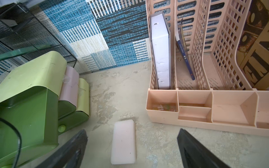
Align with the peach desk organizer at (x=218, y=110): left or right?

right

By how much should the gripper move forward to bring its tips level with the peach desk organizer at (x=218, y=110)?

5.7 in

